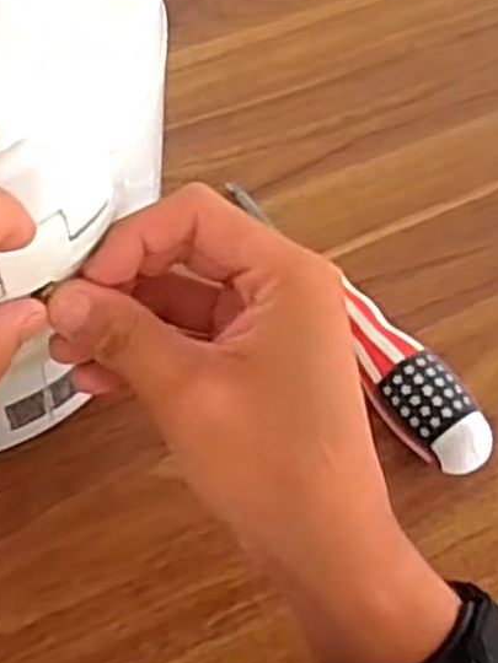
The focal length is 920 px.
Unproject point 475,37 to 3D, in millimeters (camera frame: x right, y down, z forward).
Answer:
(145, -189, 577)

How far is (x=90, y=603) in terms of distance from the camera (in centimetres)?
39.2

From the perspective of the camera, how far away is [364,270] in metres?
0.487

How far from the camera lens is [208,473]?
10.74 inches

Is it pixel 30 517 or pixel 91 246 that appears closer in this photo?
pixel 91 246

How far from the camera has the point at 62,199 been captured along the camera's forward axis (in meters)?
0.256

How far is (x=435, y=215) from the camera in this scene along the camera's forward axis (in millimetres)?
505

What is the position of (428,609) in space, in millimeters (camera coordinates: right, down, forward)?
(53, 81, 288)

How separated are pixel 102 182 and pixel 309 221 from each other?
0.236 m

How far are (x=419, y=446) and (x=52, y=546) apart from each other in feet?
0.535

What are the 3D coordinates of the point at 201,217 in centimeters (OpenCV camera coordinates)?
(-1.5, -3.5, 27.6)

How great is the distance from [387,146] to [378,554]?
0.987ft

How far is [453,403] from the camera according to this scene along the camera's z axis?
41.1 cm

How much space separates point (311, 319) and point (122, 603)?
0.178m

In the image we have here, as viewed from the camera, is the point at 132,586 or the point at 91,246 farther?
the point at 132,586

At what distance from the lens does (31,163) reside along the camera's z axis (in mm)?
250

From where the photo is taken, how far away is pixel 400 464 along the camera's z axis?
42.5 centimetres

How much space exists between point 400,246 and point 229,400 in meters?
0.251

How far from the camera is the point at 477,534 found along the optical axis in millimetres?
421

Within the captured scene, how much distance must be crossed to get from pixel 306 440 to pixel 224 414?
24mm
